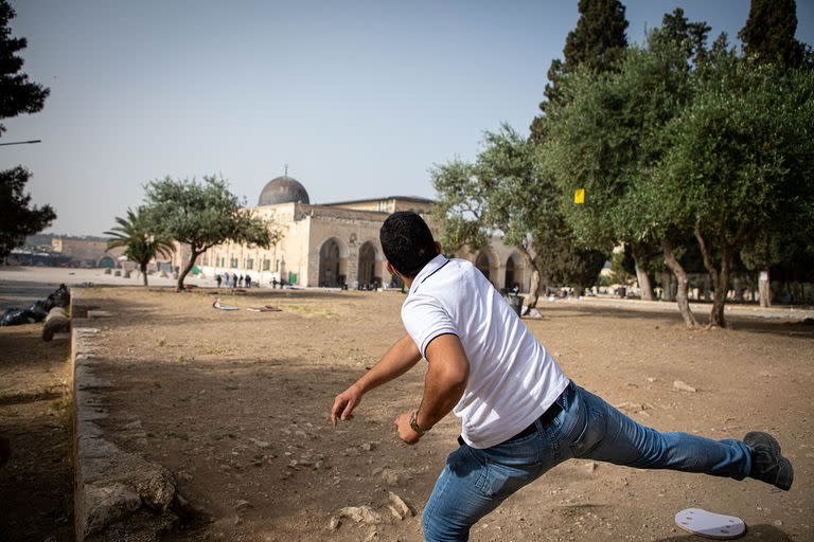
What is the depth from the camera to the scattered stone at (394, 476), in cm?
386.3
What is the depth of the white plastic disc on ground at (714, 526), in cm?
307.8
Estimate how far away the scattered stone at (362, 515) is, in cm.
324.4
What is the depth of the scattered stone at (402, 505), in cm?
335.9
